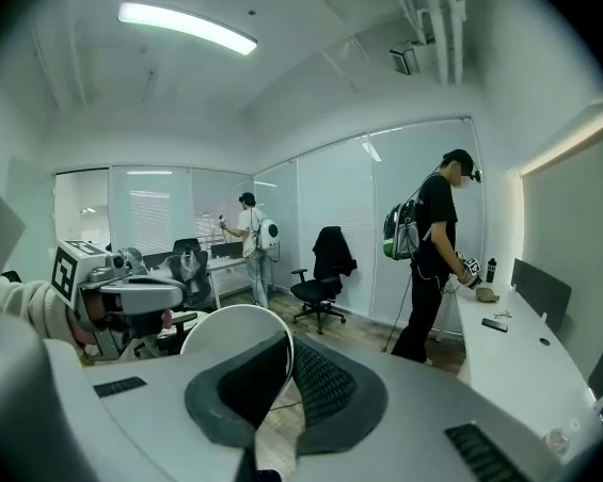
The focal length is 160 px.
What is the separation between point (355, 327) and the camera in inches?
67.85

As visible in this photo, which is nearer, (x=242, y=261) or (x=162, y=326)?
(x=162, y=326)

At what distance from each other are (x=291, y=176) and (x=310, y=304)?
194.5 centimetres

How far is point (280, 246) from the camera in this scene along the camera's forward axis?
111.10 inches

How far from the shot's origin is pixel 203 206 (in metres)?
2.361

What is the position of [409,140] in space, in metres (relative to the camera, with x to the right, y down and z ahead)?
(1.139, -1.079, 1.412)

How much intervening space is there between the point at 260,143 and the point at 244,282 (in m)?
2.674

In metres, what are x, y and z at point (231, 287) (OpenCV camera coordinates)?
(-1.286, 0.840, 2.707)

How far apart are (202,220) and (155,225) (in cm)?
73.1

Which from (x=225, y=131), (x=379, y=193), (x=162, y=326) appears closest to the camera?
(x=162, y=326)

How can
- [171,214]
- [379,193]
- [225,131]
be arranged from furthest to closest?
[225,131], [171,214], [379,193]

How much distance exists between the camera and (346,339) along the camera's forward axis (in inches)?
60.47

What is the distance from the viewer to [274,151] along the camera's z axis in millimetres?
2608

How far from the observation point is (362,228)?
73.53 inches

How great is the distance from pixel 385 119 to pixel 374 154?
43.3cm

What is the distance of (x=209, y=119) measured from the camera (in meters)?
2.218

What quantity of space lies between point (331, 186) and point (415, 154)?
105.1 cm

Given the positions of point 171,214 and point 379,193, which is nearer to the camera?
point 379,193

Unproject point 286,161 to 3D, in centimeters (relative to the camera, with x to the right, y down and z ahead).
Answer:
(-23.0, -129.3, 249.4)

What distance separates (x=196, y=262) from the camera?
5.491 ft

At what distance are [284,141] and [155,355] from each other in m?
3.132

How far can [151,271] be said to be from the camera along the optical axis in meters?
1.691

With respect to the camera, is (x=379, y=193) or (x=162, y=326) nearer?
(x=162, y=326)
